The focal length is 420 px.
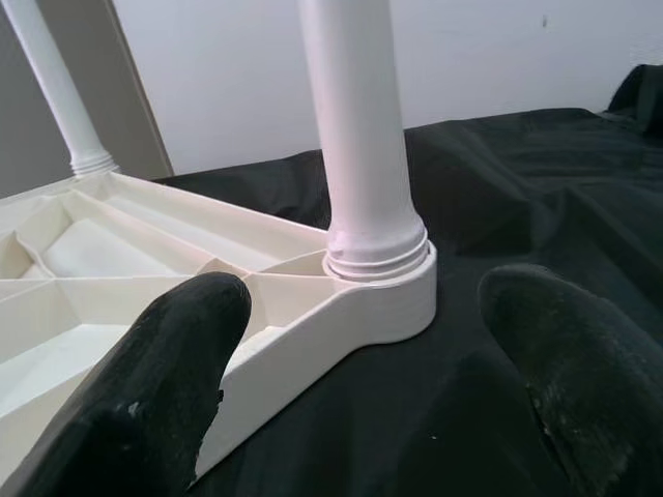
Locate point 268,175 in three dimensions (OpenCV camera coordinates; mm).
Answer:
(-71, -79, 487)

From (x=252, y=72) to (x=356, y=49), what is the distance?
0.417 metres

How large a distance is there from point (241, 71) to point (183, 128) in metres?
0.123

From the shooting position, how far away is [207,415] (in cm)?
7.5

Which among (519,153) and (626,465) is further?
(519,153)

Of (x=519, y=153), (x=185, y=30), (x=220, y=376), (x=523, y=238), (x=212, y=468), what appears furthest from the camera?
(x=185, y=30)

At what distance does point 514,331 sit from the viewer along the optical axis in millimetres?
86

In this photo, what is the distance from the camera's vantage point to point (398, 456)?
14.2 cm

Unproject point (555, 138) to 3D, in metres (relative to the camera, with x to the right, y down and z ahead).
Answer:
(0.231, -0.108, 0.426)

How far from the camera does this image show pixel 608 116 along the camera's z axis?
0.444m

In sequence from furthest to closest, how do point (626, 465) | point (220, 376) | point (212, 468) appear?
1. point (212, 468)
2. point (220, 376)
3. point (626, 465)

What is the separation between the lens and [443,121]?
1.609 ft

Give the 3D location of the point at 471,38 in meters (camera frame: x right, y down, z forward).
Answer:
(0.157, -0.227, 0.462)

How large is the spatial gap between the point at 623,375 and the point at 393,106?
0.135 meters

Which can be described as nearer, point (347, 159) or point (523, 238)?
point (347, 159)

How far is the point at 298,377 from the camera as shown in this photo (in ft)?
0.570

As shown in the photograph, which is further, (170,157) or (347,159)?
(170,157)

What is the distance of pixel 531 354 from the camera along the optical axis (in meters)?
0.080

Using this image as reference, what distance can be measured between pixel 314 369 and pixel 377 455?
0.149 feet

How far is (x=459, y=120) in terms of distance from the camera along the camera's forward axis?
49.2 centimetres

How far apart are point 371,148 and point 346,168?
1.3cm

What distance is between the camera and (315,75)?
16.9cm
